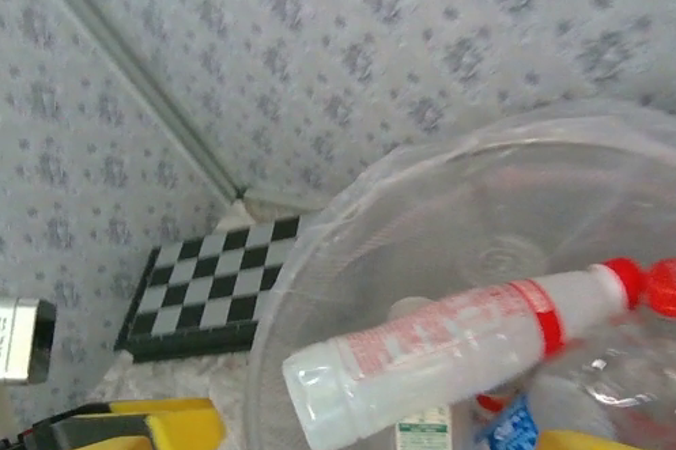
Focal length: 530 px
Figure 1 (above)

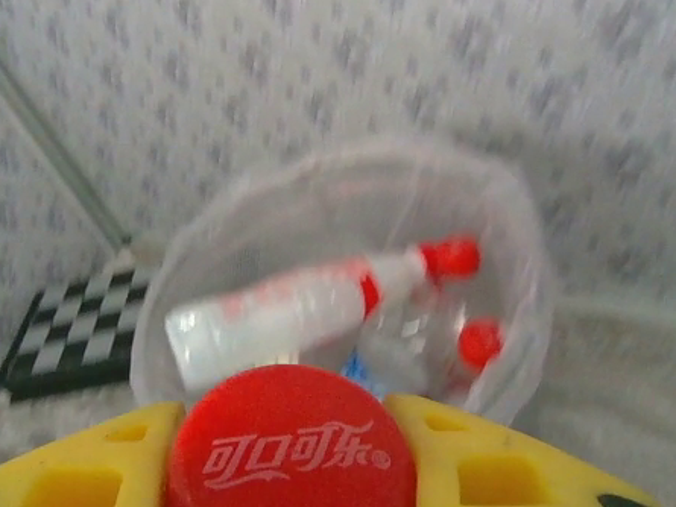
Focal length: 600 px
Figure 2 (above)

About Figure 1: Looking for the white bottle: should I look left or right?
right
